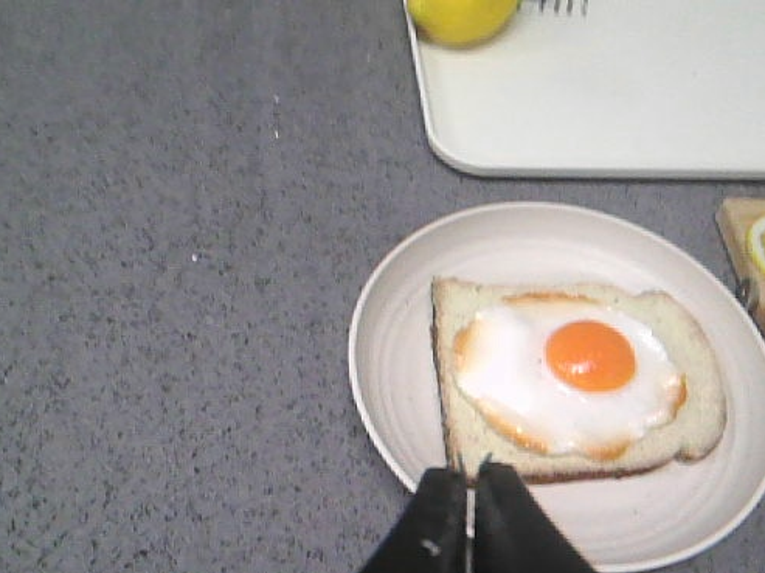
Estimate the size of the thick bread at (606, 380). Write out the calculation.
Physical size ≈ 13.4 cm
Opposite edges: (438, 380), (720, 380)
Size in pixels = 720 − 438 = 282 px
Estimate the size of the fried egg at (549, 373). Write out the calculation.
Physical size ≈ 10.6 cm
Opposite edges: (455, 363), (685, 388)
Size in pixels = √((685 − 455)² + (388 − 363)²) = 231 px
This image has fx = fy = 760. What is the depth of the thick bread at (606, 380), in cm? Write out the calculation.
Depth = focal length × physical size / size in pixels = 760 × 13.4 / 282 = 36.1 cm
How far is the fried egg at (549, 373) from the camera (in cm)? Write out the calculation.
Depth = focal length × physical size / size in pixels = 760 × 10.6 / 231 = 34.9 cm
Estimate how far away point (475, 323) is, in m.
0.347
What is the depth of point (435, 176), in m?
0.438
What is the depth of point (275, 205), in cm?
40.5
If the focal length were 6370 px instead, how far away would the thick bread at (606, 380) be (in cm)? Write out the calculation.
Depth = focal length × physical size / size in pixels = 6370 × 13.4 / 282 = 302.7 cm
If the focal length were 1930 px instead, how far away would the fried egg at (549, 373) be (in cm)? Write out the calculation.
Depth = focal length × physical size / size in pixels = 1930 × 10.6 / 231 = 88.6 cm
